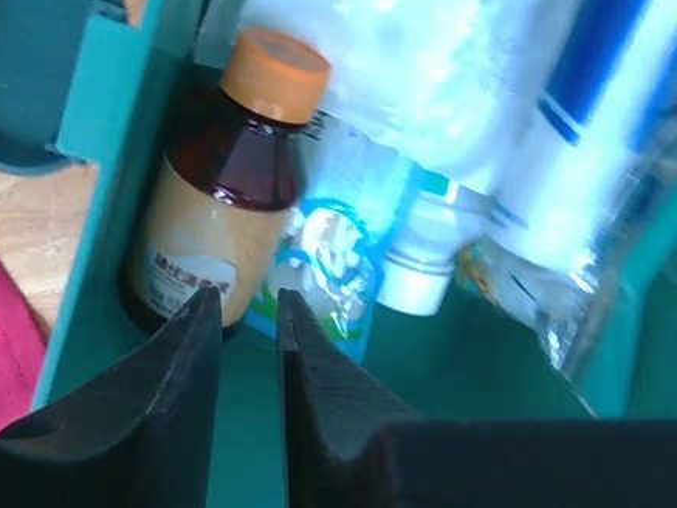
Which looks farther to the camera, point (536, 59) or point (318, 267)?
point (318, 267)

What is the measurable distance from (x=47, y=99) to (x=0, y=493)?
0.382 feet

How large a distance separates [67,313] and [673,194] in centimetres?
15.9

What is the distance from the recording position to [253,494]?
185mm

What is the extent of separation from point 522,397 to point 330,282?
0.09 m

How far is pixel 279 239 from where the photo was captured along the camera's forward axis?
0.717 feet

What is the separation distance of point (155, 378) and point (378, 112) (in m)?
0.14

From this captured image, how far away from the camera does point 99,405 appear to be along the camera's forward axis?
0.08 m

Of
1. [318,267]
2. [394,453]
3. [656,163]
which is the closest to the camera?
[394,453]

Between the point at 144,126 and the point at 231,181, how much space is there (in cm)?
4.6

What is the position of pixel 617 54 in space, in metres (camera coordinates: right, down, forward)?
(0.072, -0.052, 0.178)

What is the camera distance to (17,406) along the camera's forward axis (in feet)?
0.87

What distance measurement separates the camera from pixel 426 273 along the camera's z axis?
240 millimetres

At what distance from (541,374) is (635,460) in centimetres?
23.0

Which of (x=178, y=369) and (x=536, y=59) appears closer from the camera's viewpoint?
(x=178, y=369)

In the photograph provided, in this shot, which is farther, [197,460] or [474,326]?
[474,326]

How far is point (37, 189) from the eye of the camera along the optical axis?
0.801 feet

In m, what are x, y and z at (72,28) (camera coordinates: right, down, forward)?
(-0.056, -0.047, 0.132)

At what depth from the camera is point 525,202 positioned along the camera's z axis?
19.8 cm

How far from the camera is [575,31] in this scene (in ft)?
0.62

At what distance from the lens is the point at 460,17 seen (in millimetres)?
195

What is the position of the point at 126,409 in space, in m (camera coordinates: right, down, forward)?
(-0.026, 0.019, 0.080)

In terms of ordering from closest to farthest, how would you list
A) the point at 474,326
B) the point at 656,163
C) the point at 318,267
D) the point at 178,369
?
the point at 178,369 → the point at 656,163 → the point at 318,267 → the point at 474,326
